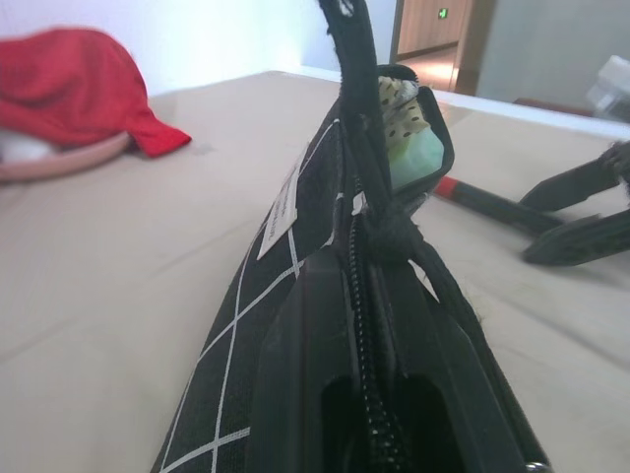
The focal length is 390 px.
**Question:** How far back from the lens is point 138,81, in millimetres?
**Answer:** 448mm.

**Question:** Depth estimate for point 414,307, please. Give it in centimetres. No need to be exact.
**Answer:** 7cm.

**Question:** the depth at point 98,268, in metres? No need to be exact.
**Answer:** 0.26m.

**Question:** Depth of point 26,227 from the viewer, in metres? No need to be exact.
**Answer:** 0.30m.

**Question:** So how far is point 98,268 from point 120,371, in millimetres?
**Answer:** 97mm.

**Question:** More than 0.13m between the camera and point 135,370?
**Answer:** Yes.

